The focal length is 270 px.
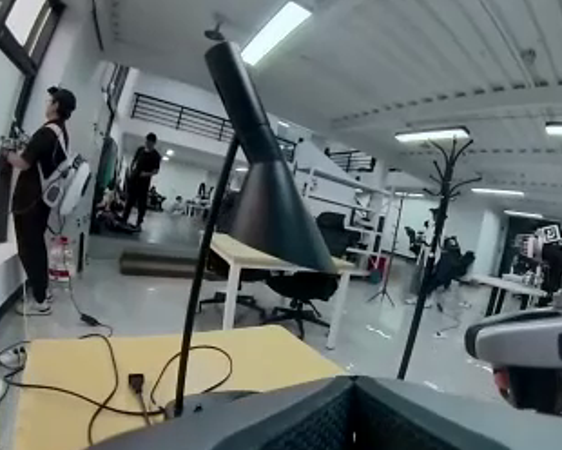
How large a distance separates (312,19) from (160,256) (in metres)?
3.29

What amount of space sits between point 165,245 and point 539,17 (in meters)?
4.76

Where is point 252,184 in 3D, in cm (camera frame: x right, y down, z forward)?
(-3.4, -4.8, 32.8)

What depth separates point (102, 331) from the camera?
6.215 feet

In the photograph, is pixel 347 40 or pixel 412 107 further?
pixel 412 107

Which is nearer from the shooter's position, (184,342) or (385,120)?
(184,342)

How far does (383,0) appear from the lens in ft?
5.87

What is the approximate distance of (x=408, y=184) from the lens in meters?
4.81

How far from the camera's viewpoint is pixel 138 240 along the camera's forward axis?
3941mm

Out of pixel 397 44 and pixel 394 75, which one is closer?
pixel 397 44

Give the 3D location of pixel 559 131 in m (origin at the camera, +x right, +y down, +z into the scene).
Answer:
(2.765, -1.050, 1.835)

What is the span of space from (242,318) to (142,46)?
12.358 feet

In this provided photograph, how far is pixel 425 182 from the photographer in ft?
15.30

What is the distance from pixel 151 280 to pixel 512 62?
4493 mm

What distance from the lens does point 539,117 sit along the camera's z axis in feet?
7.52

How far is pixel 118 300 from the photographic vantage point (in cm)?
248.5

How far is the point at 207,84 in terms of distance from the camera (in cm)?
406.9
